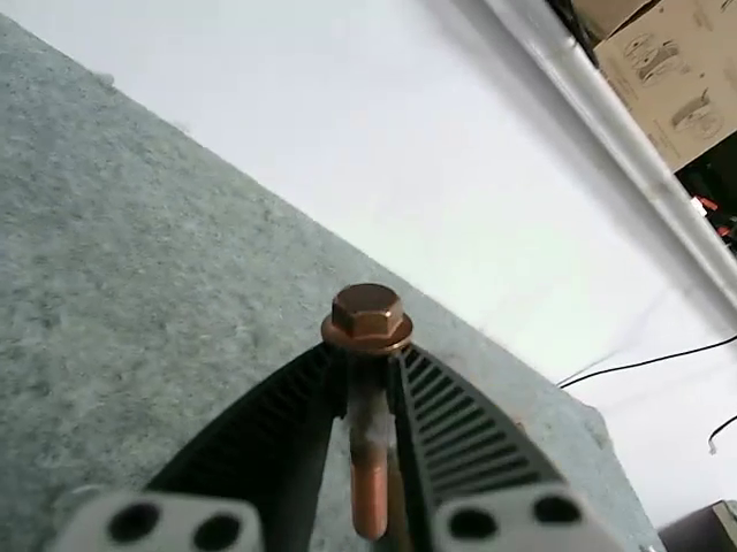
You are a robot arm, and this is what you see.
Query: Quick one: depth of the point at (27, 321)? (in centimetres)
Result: 23.2 centimetres
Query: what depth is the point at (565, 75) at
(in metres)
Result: 0.434 metres
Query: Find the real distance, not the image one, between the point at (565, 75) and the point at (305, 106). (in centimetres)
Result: 21.9 centimetres
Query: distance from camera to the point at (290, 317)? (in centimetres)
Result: 37.8 centimetres
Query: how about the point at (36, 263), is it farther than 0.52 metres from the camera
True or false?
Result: false
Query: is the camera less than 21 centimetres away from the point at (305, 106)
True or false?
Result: false
